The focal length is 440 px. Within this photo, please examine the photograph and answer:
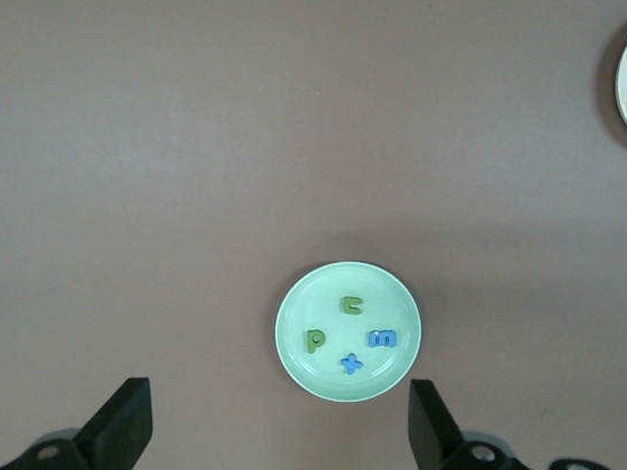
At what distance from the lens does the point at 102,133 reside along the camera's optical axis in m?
0.587

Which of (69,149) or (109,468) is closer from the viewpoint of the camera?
(109,468)

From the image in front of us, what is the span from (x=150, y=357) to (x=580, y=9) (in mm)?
761

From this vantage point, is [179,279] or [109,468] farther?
[179,279]

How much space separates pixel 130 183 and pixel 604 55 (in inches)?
26.33

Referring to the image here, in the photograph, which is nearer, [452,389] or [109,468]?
[109,468]

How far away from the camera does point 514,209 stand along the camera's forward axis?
24.43 inches

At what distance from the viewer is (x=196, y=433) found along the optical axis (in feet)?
2.096

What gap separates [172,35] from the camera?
0.577m

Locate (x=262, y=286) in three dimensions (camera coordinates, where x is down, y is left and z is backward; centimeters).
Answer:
(7.2, 7.2, -61.8)

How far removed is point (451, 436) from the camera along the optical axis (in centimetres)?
11.5

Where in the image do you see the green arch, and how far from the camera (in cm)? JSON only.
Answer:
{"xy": [352, 305], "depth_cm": 61.5}

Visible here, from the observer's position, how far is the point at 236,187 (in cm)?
60.2

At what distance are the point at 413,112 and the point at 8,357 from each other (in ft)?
2.181

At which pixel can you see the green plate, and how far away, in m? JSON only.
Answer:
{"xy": [304, 303], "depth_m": 0.615}

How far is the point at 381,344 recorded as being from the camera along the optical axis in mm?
617

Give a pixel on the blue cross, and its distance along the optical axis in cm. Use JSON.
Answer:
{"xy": [352, 361], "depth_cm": 62.1}

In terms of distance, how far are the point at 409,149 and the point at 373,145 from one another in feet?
0.161

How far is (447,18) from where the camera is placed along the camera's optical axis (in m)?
0.588

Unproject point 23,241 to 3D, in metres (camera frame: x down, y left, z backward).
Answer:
(0.010, 0.400, -0.598)
